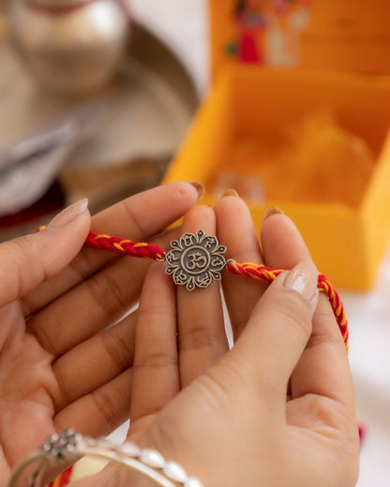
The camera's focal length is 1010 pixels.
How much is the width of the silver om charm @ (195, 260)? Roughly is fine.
About 2 cm, judging by the image.
